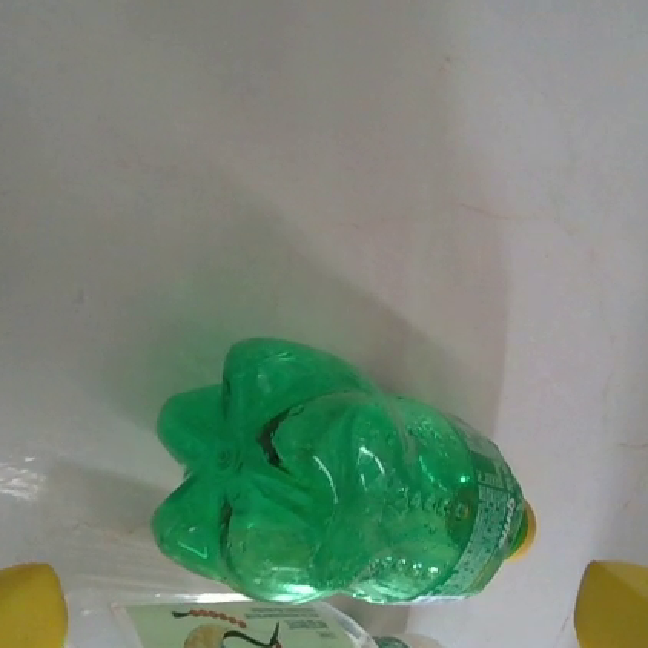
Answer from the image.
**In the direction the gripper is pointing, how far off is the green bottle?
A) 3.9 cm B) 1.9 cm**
A)

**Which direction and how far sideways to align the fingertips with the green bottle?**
Right: 0.3 cm.

